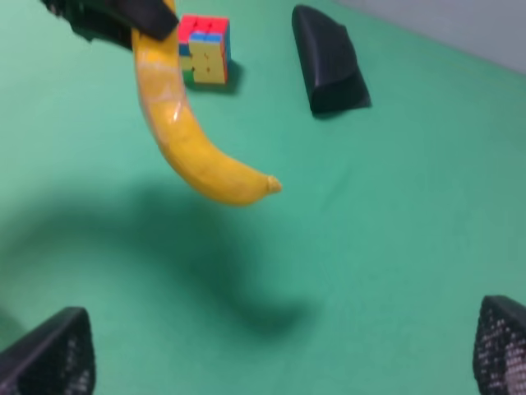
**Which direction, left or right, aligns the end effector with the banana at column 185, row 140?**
left

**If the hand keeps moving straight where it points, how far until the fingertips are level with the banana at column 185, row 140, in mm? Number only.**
234

